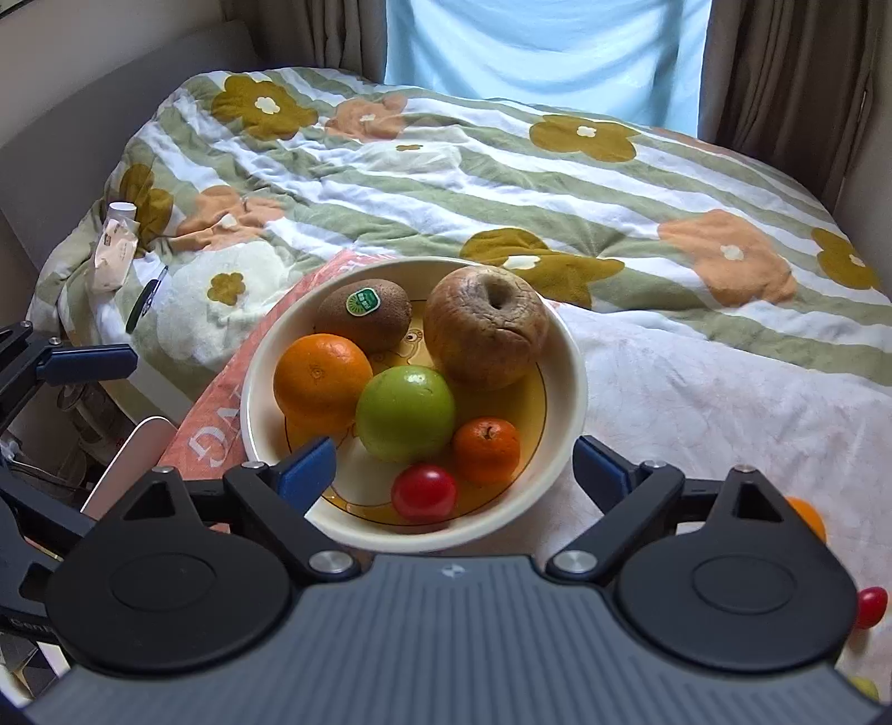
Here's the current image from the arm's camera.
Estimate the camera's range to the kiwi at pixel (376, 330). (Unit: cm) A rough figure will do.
Around 26 centimetres
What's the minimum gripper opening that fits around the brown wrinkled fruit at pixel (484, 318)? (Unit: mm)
Around 67 millimetres
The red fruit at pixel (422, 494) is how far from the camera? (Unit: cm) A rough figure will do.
Around 19 centimetres
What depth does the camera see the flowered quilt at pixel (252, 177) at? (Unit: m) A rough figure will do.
Around 0.84 metres
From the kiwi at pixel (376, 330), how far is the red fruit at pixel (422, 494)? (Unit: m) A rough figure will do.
Around 0.11 metres
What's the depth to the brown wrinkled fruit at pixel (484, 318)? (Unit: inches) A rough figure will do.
Around 8 inches
